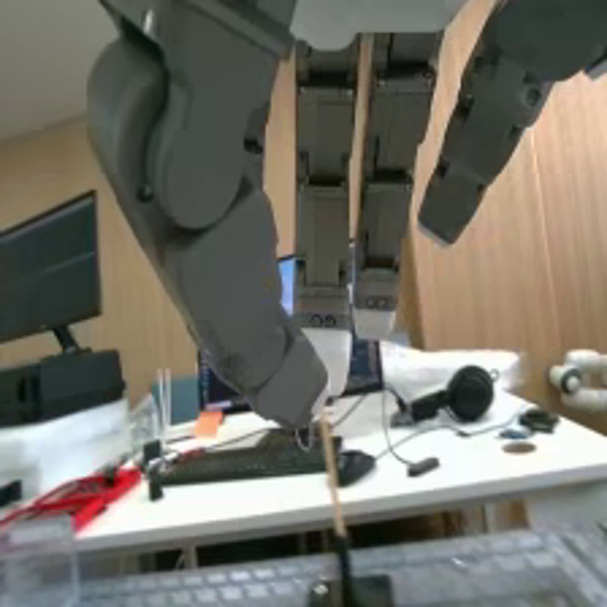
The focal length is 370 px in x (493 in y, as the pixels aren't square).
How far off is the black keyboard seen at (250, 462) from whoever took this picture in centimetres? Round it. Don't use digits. eighty-six centimetres
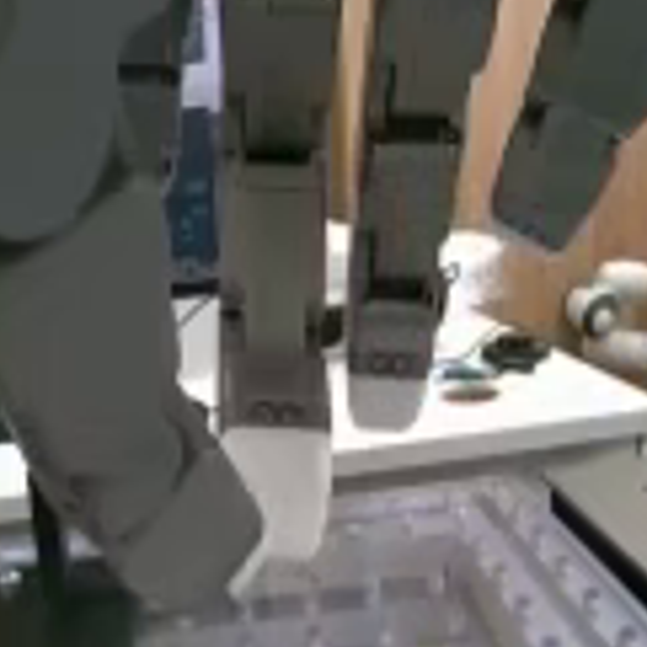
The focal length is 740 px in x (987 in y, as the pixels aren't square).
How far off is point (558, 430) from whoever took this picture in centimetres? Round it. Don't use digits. sixty-seven centimetres
